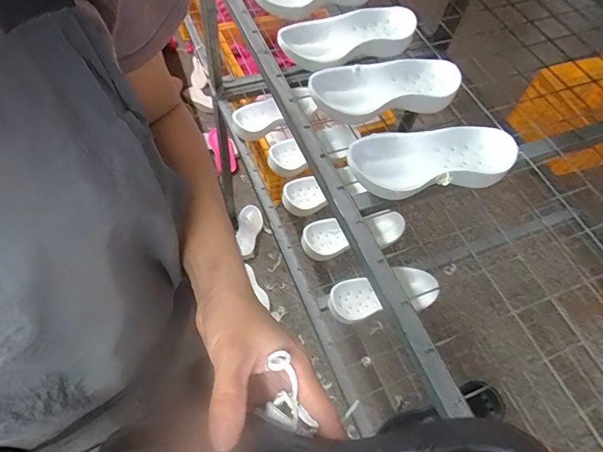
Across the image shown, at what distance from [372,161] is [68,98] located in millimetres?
480

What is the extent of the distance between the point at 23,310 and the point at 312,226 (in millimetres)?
846

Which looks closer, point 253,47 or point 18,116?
point 18,116

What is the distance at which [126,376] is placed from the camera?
0.30 m

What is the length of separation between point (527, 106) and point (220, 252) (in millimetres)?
795

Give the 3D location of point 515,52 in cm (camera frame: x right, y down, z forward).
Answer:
(44.3, -35.9, 86.6)

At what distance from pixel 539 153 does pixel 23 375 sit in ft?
2.54

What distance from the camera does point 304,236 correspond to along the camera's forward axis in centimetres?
100.7

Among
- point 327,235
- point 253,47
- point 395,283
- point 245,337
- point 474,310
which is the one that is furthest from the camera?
point 474,310

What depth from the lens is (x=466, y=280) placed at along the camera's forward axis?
1123 mm

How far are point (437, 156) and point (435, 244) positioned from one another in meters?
0.55

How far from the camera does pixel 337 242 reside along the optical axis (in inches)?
40.40

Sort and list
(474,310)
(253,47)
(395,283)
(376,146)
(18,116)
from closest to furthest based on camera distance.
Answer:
(18,116), (395,283), (376,146), (253,47), (474,310)

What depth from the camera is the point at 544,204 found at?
909mm

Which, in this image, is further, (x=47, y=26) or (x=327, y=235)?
(x=327, y=235)

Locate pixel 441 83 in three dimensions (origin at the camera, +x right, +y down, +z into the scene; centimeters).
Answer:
(23.8, -24.2, 70.8)

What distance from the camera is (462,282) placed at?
1.13 metres

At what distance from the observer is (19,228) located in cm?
18.0

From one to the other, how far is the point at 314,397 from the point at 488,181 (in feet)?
1.49

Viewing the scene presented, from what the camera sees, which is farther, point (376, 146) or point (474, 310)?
point (474, 310)

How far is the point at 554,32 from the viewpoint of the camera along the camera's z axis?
911 mm

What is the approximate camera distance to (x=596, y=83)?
79.5 cm

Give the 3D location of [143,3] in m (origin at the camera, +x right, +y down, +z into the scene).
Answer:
(-0.103, -0.145, 0.265)
